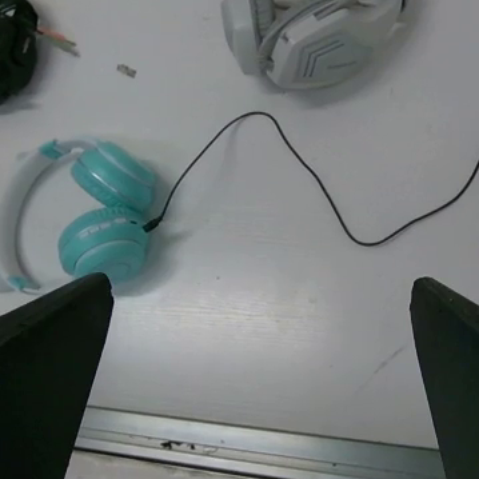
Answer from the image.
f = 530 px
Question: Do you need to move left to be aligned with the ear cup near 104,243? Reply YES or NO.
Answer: YES

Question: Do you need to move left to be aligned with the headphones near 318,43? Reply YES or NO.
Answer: NO

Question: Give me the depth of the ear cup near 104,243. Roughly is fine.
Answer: 0.49 m

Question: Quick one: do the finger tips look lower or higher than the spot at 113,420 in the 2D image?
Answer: higher

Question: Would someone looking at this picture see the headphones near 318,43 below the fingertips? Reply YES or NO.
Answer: NO

